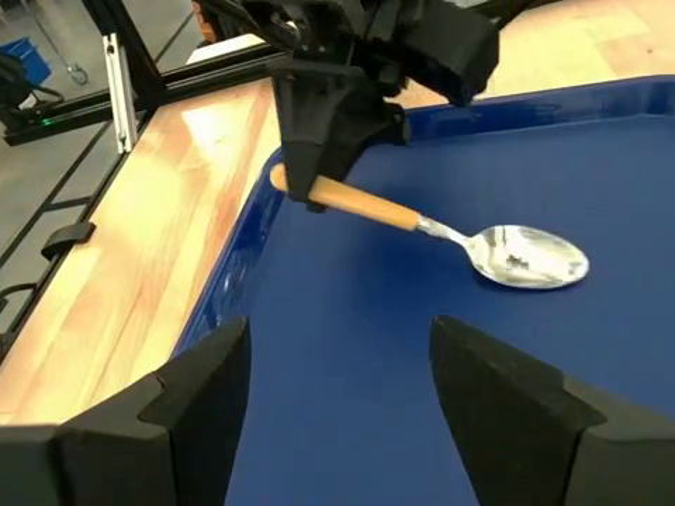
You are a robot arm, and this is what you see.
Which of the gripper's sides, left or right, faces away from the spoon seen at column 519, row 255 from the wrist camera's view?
left

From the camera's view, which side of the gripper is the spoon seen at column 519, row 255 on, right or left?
right

